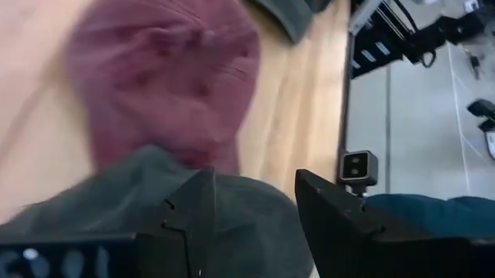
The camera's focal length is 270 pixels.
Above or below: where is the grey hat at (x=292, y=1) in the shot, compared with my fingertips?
above
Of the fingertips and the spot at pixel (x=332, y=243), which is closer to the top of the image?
the fingertips
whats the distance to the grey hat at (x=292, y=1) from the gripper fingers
426mm
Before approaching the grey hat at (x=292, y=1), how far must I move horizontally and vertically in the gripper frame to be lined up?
right: 85mm, up: 114mm
